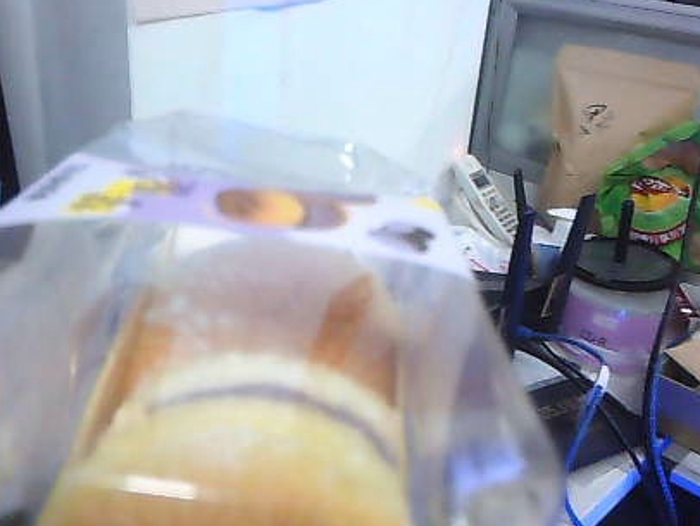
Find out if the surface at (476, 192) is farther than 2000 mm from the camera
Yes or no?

no

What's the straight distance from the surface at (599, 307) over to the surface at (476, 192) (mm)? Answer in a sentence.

The segment joining the surface at (599, 307) and the surface at (476, 192) has a length of 310 mm.

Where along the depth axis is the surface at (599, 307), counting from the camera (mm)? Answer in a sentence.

The distance between the lens and the surface at (599, 307) is 959 mm.

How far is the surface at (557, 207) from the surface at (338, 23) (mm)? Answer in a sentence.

A string stretched from the surface at (557, 207) to the surface at (338, 23) would measure 494 mm.

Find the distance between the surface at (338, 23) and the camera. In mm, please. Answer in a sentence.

In camera coordinates, the surface at (338, 23) has a depth of 922 mm.

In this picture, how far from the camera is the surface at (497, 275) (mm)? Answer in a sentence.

From the lens, the surface at (497, 275) is about 1050 mm away.

